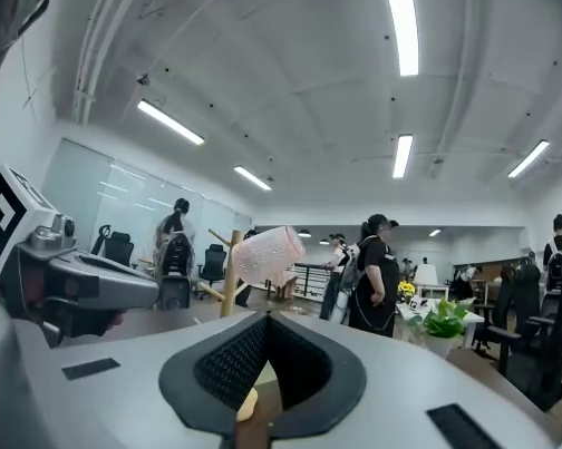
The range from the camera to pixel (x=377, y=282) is 1.15 meters.
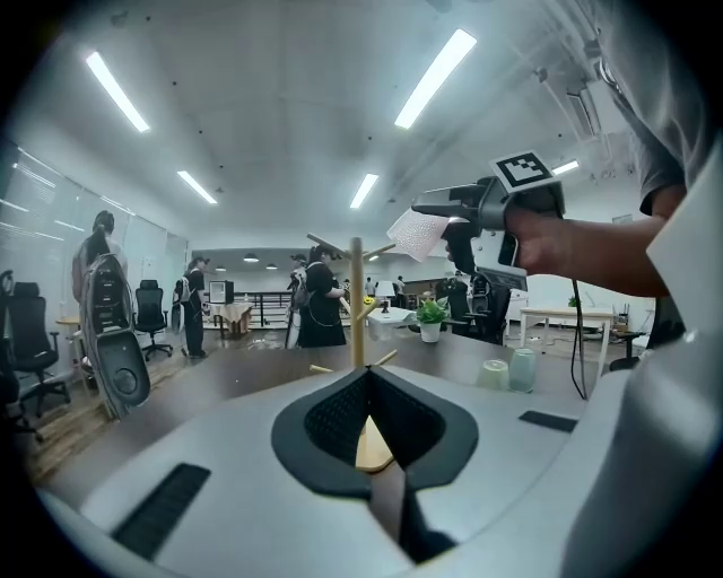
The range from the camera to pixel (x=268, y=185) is 3.55 meters.
